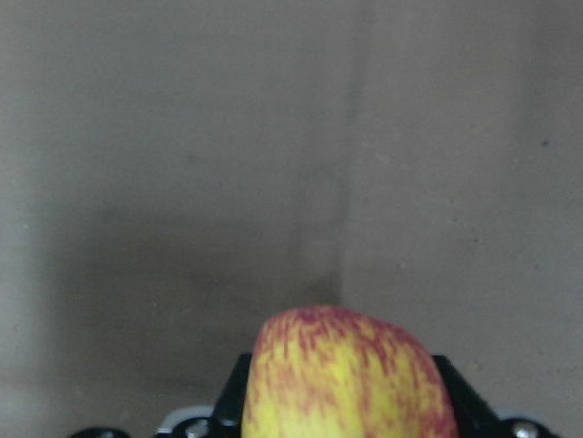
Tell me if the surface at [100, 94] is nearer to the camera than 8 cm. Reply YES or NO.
NO
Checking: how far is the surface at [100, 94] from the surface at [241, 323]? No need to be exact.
Roughly 9 cm.
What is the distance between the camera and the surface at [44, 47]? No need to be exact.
Around 16 cm.
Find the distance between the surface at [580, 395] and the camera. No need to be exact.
Approximately 17 cm.
